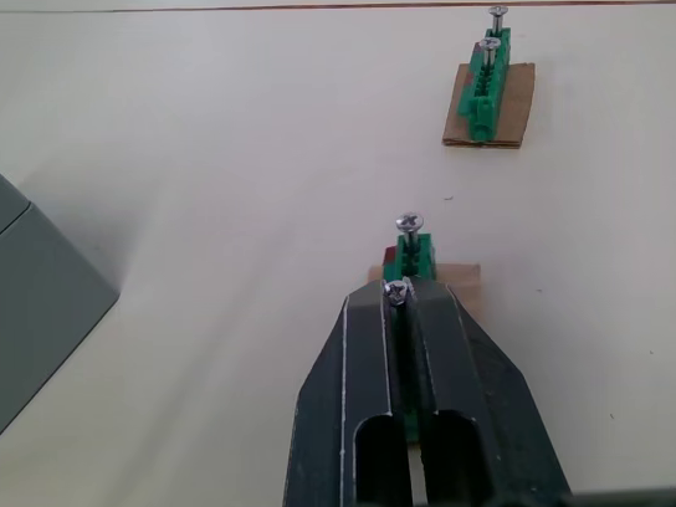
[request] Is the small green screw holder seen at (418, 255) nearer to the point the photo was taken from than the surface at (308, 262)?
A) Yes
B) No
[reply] A) Yes
